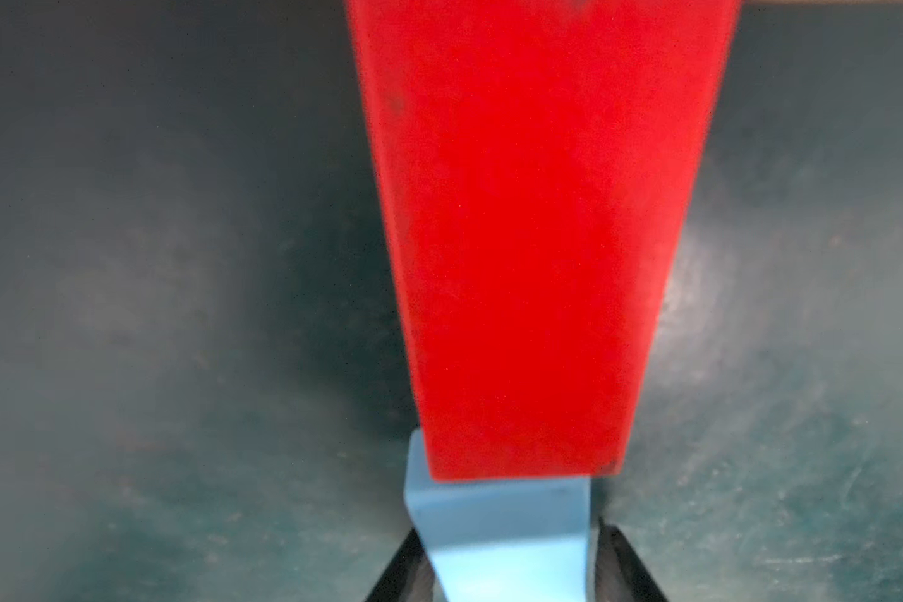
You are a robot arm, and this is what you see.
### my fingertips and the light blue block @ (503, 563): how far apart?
1.7 cm.

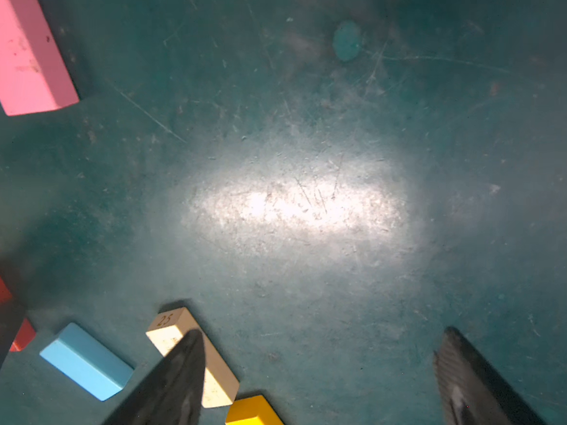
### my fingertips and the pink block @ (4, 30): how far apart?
17.5 cm.

